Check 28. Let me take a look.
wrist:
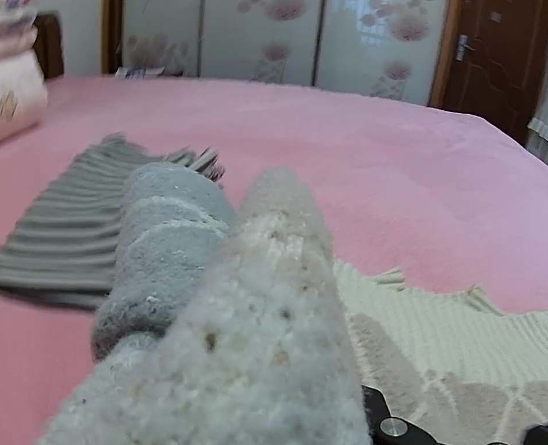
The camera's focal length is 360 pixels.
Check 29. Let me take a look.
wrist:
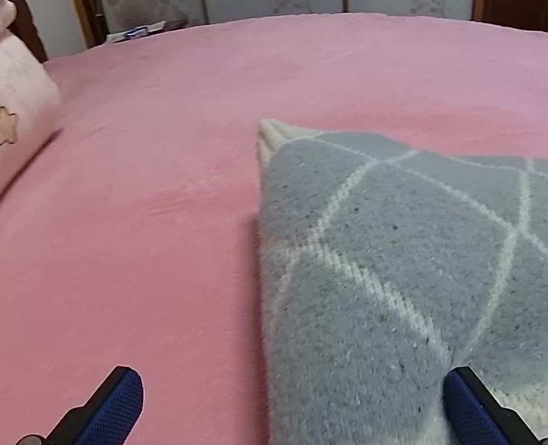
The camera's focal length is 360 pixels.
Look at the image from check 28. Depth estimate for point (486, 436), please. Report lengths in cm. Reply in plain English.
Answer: Maybe 16.0 centimetres.
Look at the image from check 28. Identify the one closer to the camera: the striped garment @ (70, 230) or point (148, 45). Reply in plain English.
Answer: The striped garment @ (70, 230) is nearer.
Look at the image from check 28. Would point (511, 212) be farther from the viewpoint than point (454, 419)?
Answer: yes
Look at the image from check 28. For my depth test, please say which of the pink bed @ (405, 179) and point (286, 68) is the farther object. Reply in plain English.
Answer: Point (286, 68), it's more distant.
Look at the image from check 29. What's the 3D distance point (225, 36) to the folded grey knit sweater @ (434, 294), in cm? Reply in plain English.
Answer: Around 98.6 centimetres.
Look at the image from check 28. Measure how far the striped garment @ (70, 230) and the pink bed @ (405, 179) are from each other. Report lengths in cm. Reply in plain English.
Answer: About 49.8 centimetres apart.
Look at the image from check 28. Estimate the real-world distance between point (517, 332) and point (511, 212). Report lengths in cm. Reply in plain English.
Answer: 31.8 centimetres or so.
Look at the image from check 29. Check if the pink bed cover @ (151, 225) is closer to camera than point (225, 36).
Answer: yes
